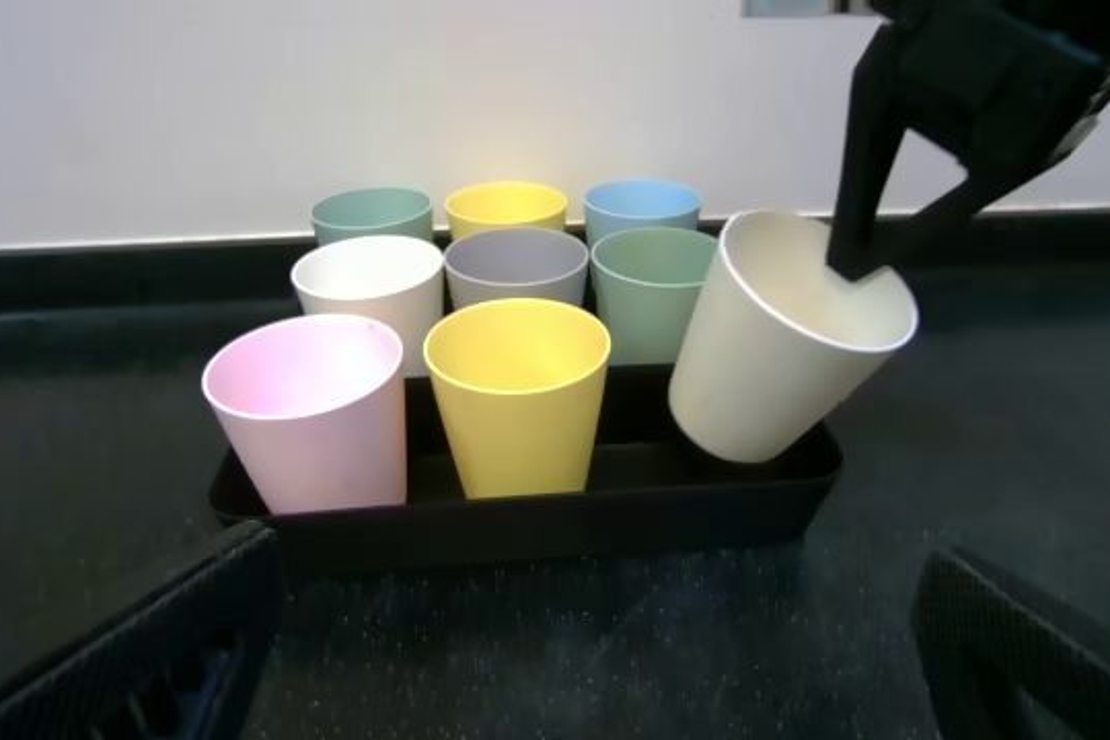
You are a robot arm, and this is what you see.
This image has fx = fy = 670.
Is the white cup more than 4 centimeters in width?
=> Yes
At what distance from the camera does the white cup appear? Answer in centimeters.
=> It's about 22 centimeters away.
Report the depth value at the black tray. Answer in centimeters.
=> Maybe 27 centimeters.
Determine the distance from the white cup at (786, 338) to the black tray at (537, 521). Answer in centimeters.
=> Roughly 12 centimeters.
